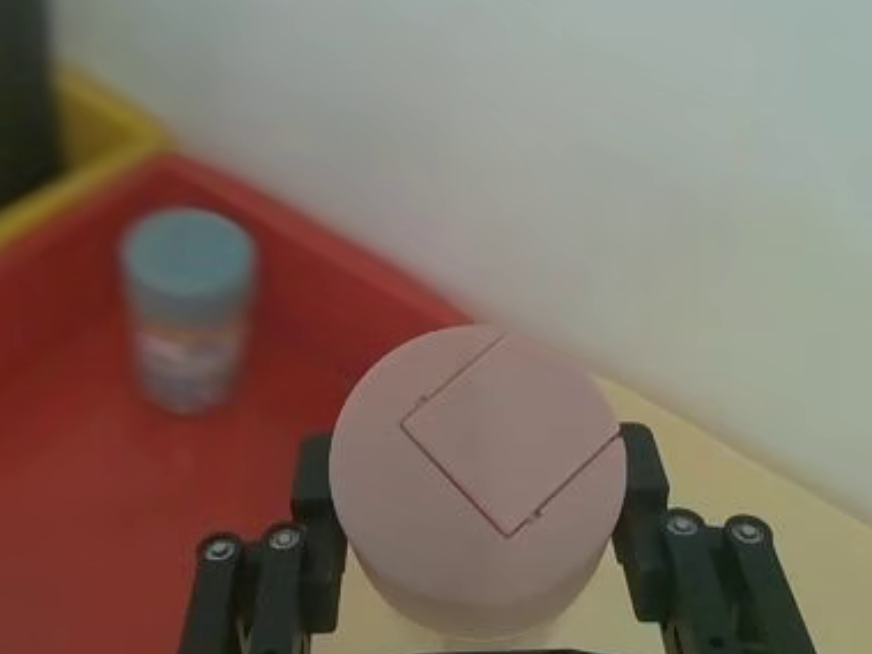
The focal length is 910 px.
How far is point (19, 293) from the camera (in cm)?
36.5
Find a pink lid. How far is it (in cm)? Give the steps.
Pixel: (475, 457)
Edge pixels: (412, 616), (533, 344)
Size in pixels = sqrt((533 - 412)^2 + (616 - 344)^2) = 298 px
Real size: about 5.1 cm
Distance from the camera = focal length * real size / size in pixels = 910 * 5.1 / 298 = 15.6 cm
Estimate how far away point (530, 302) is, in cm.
37.8
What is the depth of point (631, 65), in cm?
30.3
